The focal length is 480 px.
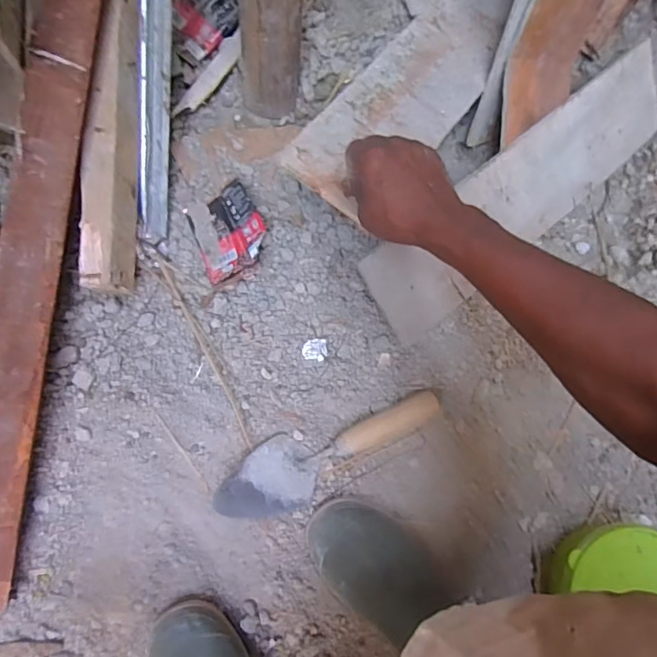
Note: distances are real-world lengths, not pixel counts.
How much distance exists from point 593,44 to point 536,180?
24.5cm

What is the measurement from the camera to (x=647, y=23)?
0.73 meters

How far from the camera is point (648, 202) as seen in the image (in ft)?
2.29

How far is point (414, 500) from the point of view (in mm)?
592

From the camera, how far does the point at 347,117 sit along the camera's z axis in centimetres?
54.4

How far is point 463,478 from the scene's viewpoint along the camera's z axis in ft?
1.98

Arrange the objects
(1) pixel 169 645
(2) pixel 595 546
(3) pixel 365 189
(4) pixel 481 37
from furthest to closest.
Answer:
(4) pixel 481 37 → (2) pixel 595 546 → (1) pixel 169 645 → (3) pixel 365 189

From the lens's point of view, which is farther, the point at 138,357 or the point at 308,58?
the point at 308,58

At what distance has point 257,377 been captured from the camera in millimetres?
591

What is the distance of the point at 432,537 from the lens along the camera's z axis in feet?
1.91

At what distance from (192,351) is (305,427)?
166 millimetres

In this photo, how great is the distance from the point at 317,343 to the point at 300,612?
0.32 m

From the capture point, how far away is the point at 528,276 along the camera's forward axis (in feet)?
1.18

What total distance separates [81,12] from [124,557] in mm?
557

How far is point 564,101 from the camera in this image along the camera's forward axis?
620 millimetres

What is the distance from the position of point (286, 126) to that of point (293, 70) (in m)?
0.06

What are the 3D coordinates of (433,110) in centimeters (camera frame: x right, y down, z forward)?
(11.9, -24.4, 56.3)

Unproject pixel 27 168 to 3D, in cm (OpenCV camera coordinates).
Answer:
(-28.5, -15.0, 47.6)

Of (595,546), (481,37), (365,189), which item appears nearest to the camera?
(365,189)

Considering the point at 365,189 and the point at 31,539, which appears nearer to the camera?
the point at 365,189

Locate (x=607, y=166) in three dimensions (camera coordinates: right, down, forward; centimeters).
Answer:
(38.4, -22.1, 67.5)

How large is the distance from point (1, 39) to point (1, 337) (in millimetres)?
255

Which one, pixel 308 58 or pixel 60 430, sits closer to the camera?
pixel 60 430
